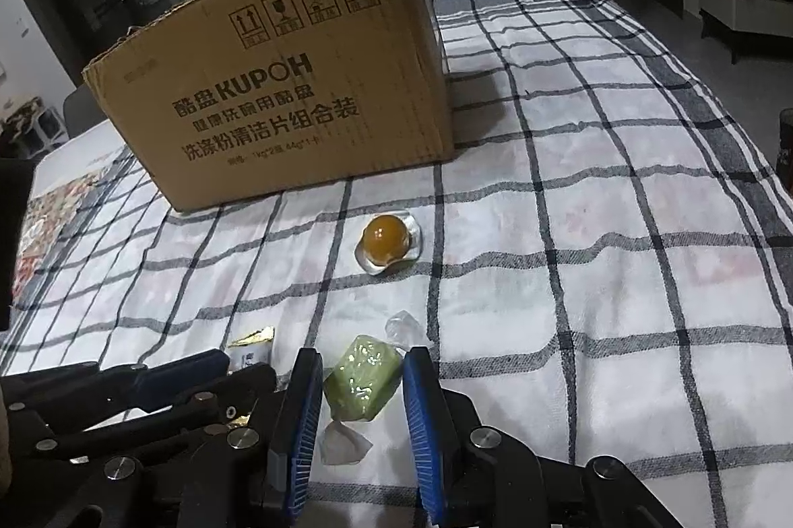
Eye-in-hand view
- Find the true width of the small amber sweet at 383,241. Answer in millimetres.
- I'd put it at 25 mm.
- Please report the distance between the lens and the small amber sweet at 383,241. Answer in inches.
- The camera is 8.4 in from the small amber sweet at 383,241.
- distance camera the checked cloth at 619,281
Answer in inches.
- The camera is 6.3 in from the checked cloth at 619,281.
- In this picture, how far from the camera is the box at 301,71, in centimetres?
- Depth: 22.0 cm.
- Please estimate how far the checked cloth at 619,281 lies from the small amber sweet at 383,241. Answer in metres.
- About 0.118 m apart.
